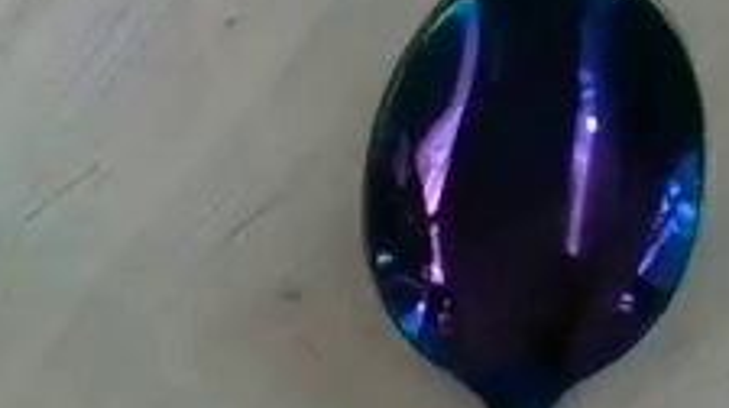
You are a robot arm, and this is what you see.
### Can the hand, opened 1 cm, get around the iridescent purple spoon at (x=539, y=144)?
no

### what is distance of the iridescent purple spoon at (x=539, y=144) to the camera
Measure in cm. Leave out the unit.
9.3

